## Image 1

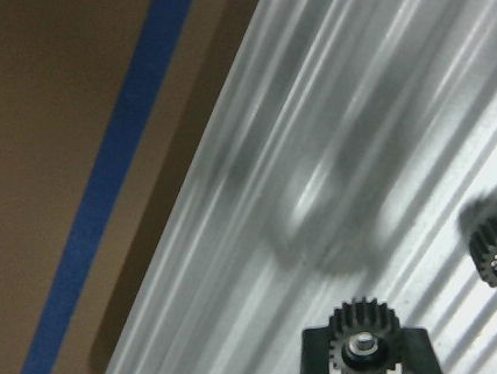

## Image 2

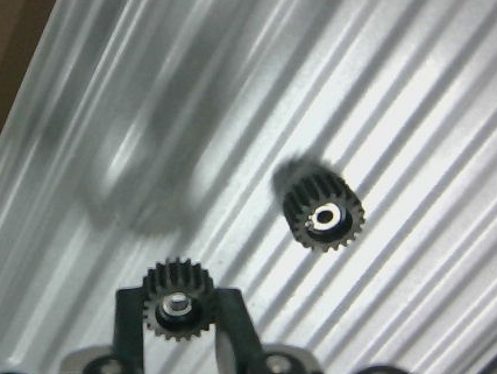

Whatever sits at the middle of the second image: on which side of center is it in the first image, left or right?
right

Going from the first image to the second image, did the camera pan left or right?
right

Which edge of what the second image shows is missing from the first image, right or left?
right

